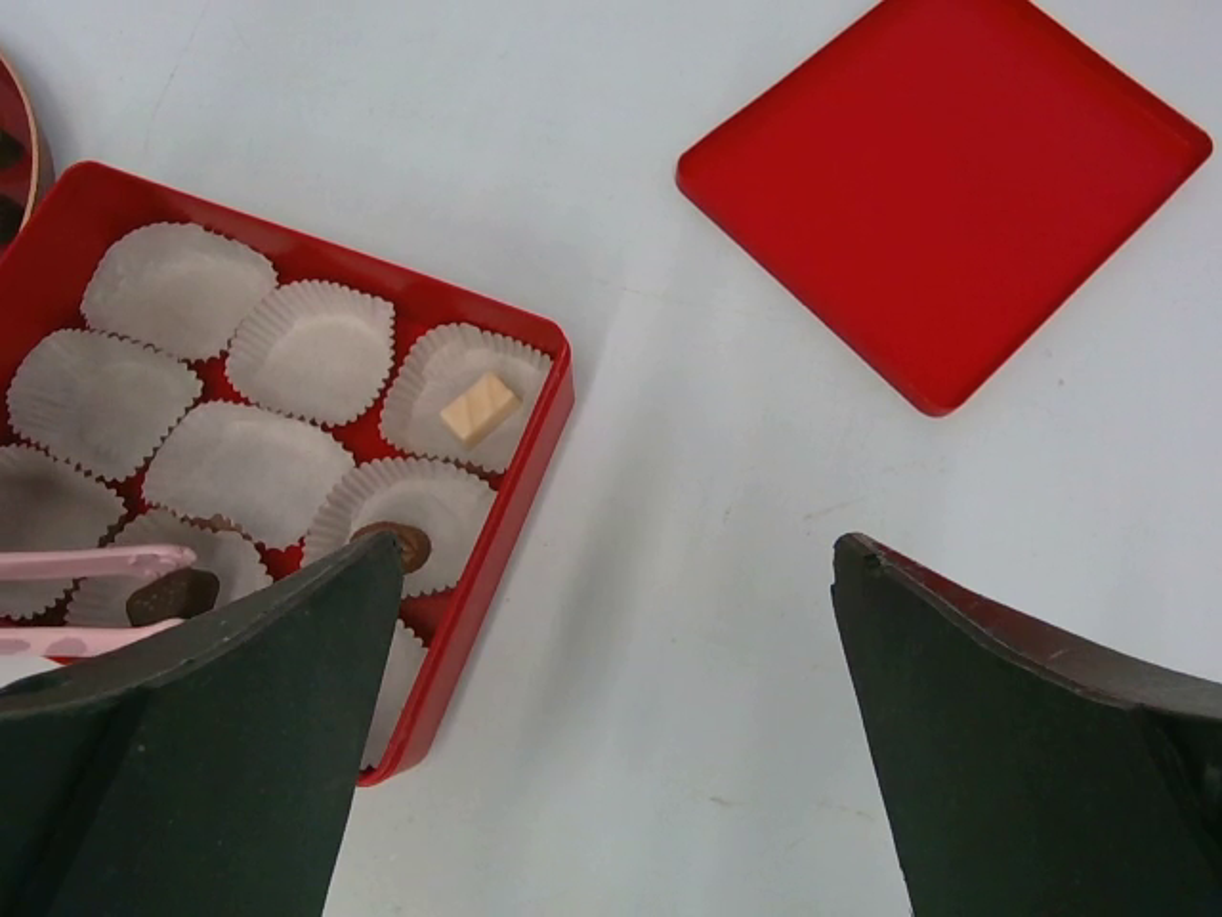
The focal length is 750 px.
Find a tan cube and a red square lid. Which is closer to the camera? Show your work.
Tan cube: pixel (485, 405), depth ≈ 35.6 cm
Red square lid: pixel (957, 161), depth ≈ 42.1 cm
Compare the depths: 35.6 < 42.1
Answer: tan cube
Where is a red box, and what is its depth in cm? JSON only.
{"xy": [96, 205], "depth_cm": 35.2}
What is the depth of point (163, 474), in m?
0.34
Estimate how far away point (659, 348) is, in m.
0.39
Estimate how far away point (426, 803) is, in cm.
32.2
